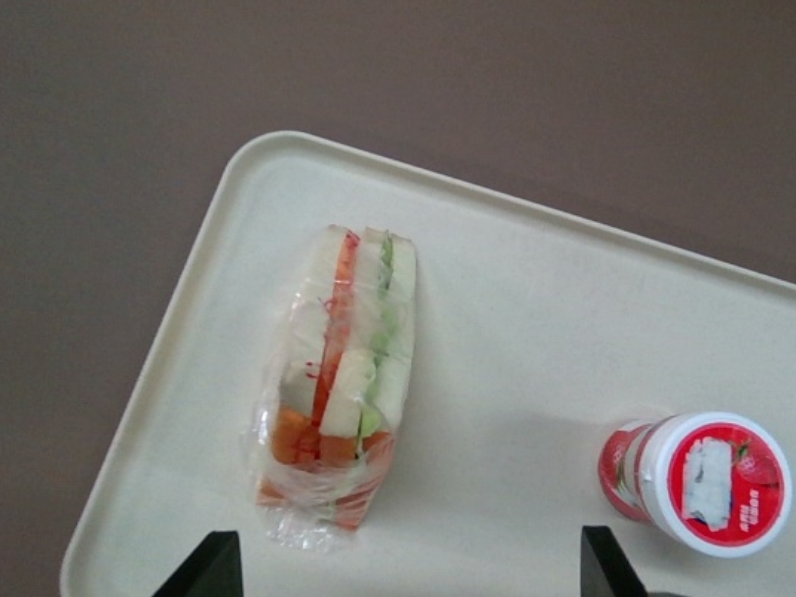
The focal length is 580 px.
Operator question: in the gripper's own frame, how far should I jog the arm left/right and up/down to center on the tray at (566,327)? 7.4 cm to the right; 2.7 cm up
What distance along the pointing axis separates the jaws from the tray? 14.6 cm
